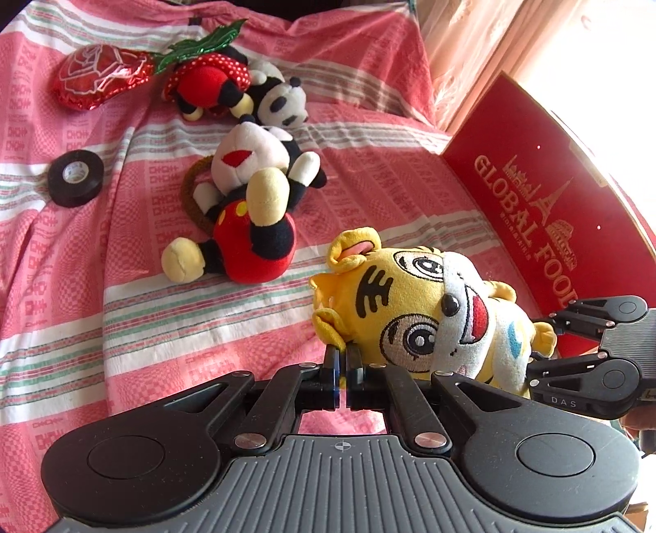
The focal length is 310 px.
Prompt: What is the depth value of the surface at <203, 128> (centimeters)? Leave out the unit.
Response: 37.7

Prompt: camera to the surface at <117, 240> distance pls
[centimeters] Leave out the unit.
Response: 24.1

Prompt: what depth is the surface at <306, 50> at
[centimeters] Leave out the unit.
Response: 48.8

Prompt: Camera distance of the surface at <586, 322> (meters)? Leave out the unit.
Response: 0.194

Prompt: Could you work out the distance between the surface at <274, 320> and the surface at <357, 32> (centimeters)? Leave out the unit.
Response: 57.9

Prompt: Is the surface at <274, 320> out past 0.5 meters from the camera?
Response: no

